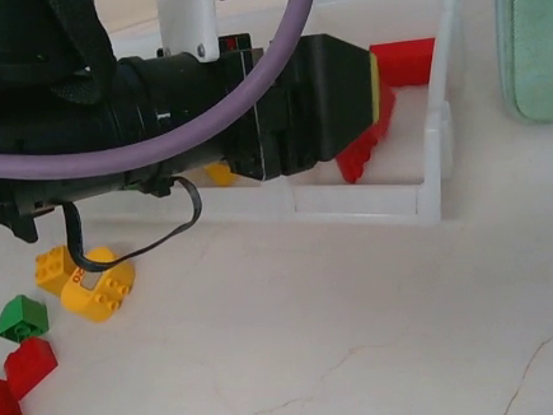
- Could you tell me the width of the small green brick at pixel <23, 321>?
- 4.3 cm
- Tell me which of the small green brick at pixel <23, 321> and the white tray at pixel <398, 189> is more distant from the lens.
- the small green brick
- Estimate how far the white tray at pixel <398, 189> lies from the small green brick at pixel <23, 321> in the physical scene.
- 34.5 cm
